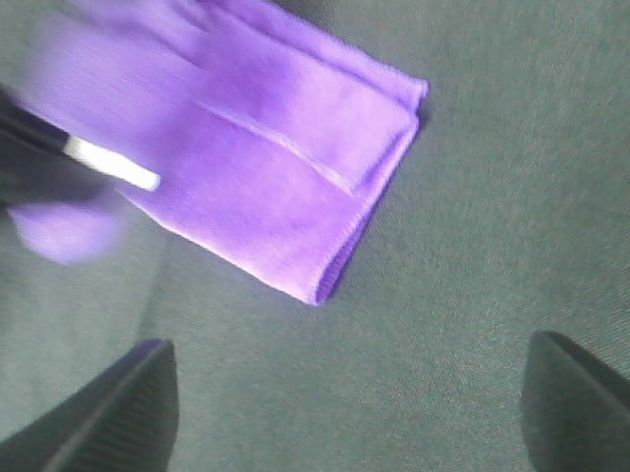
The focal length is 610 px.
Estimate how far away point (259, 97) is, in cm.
37.4
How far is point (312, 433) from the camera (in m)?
0.375
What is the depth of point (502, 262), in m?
0.342
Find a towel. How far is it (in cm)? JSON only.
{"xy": [250, 158], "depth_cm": 37.7}
